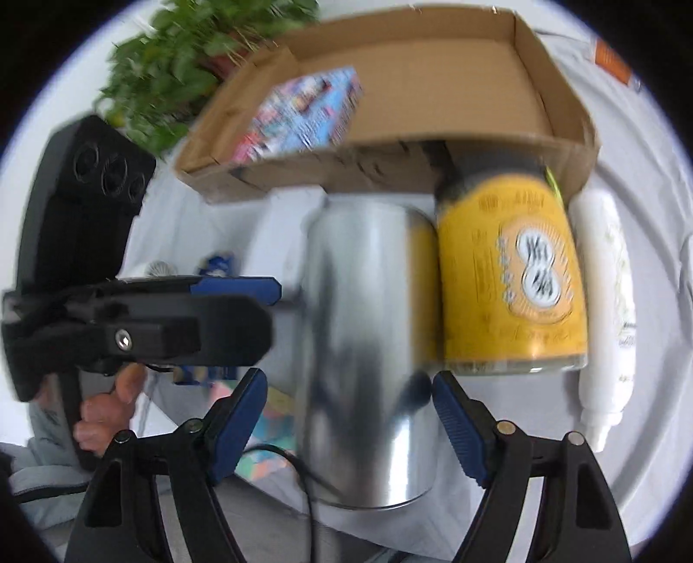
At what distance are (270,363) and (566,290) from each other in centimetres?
23.1

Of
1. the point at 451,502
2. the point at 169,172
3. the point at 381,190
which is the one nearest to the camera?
the point at 451,502

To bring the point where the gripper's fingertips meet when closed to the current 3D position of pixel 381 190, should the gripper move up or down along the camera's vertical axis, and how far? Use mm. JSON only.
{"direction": "up", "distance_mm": 127}

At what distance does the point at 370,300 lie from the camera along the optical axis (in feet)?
0.442

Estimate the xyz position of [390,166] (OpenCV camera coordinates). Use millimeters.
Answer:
(32, -97, 184)

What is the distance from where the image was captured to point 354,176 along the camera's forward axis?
20.6 centimetres

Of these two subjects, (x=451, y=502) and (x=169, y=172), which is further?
(x=169, y=172)

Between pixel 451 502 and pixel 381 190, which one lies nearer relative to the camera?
pixel 451 502

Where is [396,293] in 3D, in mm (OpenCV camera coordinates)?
(25, -1, 135)

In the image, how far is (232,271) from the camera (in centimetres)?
26.3

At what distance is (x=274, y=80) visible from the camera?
11.70 inches

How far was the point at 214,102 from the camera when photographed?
0.878ft

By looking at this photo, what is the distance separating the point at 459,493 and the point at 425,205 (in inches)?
9.10

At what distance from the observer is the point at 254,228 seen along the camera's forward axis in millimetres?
278

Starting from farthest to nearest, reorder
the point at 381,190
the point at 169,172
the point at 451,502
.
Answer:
the point at 169,172
the point at 381,190
the point at 451,502

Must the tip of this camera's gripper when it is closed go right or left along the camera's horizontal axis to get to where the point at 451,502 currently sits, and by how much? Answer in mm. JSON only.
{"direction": "right", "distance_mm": 77}

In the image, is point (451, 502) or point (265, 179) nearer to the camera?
point (451, 502)

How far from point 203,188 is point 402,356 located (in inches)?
11.71

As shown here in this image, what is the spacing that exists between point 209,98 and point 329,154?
49.0 cm

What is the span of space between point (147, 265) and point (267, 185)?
27.1 cm

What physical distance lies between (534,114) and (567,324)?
250mm

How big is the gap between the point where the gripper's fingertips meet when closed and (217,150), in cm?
31.7

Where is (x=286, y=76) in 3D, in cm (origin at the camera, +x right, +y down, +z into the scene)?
(-9.7, -34.0, 30.5)

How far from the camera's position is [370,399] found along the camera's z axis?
125 mm

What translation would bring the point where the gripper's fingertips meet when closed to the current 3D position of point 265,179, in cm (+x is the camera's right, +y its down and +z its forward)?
(-8.2, -14.9, 10.6)

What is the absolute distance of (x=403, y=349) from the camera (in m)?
0.130

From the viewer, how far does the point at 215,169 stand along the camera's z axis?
0.232 meters
